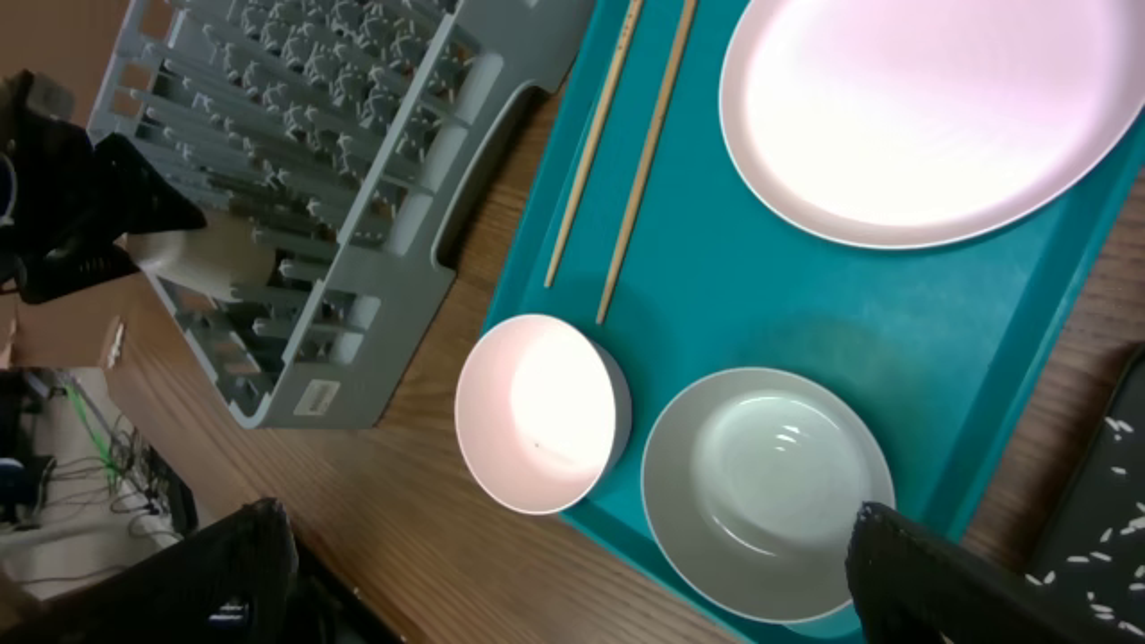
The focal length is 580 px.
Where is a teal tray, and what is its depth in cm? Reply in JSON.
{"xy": [920, 330], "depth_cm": 29.0}
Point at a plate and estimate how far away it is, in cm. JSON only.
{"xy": [920, 115], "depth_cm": 29.8}
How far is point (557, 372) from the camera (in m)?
0.390
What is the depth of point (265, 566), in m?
0.087
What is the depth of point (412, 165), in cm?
36.8
